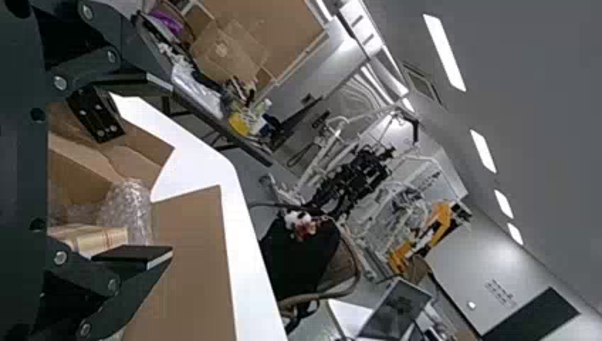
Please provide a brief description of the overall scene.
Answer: The photograph shows a tilted view of an indoor workspace resembling a laboratory or workshop. A white table with cardboard and bubble wrap lies beside dark mechanical gripper parts, while a chair, a laptop and assorted equipment with white and yellow frames appear beyond it. The room has pale walls and a grey ceiling.
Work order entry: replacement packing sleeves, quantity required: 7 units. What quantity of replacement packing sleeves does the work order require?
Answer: The work order requires 7 units of replacement packing sleeves.
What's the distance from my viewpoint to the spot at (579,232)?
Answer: about 15.1 ft
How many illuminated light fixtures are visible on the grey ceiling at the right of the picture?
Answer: There are four illuminated light fixtures visible on the ceiling.
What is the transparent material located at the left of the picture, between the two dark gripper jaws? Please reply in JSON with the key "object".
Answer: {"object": "bubble wrap"}
